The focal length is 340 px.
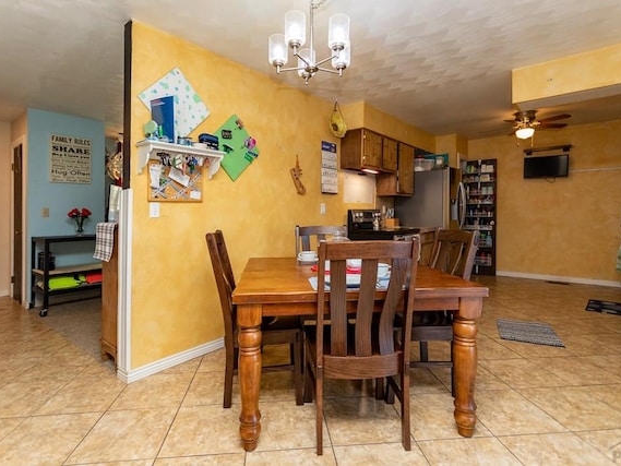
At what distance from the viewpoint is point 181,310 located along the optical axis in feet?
8.53

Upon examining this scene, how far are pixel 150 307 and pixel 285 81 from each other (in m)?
2.37

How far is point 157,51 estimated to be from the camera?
2.38 m

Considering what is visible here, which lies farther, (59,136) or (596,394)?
(59,136)

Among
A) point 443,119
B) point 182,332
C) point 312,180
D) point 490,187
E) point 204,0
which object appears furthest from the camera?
point 490,187

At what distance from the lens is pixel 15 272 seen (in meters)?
4.39

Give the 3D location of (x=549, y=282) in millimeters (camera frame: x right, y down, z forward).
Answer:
(3789, 780, 5543)

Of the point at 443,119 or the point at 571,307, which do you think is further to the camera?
the point at 443,119

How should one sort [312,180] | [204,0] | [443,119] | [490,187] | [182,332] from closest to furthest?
[204,0]
[182,332]
[312,180]
[443,119]
[490,187]

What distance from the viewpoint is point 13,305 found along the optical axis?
413 cm

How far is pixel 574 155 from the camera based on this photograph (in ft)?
17.8

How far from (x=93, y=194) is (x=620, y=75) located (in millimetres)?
5672

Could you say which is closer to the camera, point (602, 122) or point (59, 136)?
point (59, 136)

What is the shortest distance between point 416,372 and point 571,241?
4655 millimetres

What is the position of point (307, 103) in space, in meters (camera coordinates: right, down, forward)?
(-0.04, -1.39, 3.68)

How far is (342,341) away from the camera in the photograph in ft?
5.12

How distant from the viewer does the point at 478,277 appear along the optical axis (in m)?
6.02

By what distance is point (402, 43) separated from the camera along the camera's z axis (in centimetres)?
266

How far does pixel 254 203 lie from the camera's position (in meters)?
3.14

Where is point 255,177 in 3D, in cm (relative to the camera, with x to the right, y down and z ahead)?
(-51, -51, 314)

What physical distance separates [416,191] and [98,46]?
4.39 meters

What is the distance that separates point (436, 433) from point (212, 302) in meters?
1.85

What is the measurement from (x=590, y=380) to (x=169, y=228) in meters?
3.06
